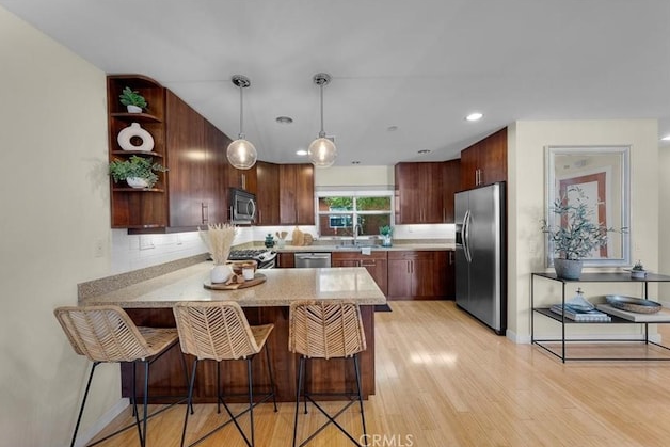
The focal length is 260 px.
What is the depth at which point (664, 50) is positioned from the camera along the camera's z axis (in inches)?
63.9

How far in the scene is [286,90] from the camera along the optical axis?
2.02 metres

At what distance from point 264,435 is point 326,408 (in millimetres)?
452

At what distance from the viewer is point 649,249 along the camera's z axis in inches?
111

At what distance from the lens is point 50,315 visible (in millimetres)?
1453

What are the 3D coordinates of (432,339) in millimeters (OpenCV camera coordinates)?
(1081, 1290, 2955)

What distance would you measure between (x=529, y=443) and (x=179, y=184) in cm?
294

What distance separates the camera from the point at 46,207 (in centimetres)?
142

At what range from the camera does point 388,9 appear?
4.16ft

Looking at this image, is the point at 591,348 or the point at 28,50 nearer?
the point at 28,50

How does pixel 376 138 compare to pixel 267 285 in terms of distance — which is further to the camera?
pixel 376 138

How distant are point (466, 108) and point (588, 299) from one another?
2446 millimetres

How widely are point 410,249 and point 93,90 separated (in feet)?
13.4

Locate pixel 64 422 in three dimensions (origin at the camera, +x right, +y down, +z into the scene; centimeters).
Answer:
(-155, 114, 151)

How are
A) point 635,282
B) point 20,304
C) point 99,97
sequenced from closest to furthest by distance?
point 20,304
point 99,97
point 635,282

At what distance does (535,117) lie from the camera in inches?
107

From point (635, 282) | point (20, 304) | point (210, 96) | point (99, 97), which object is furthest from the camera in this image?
point (635, 282)

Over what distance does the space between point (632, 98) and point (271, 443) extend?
387 cm

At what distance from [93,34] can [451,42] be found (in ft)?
6.48

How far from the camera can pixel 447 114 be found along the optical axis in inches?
101

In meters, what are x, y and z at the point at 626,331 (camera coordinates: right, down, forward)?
(3.11, 1.15, 2.86)

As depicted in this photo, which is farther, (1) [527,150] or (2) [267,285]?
(1) [527,150]

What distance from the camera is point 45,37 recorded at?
4.69 ft
